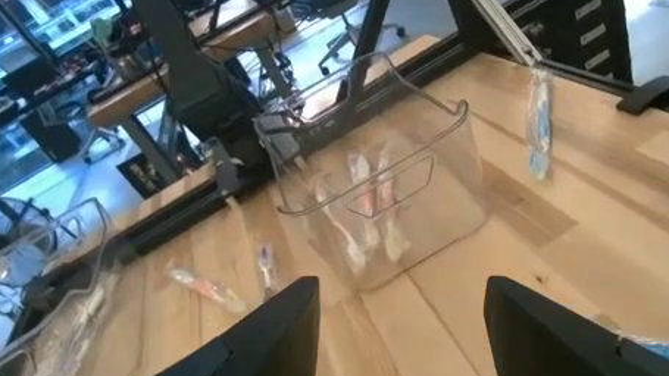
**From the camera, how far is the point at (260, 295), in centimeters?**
I'd estimate 47.5 cm.

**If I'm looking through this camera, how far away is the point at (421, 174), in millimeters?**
358 mm.

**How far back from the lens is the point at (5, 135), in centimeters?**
Estimated at 372.2 cm.

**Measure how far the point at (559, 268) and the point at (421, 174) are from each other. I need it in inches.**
roughly 4.8 in

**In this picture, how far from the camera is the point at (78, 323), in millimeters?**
Looks like 581 mm.

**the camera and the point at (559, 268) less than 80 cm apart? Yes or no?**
Yes.

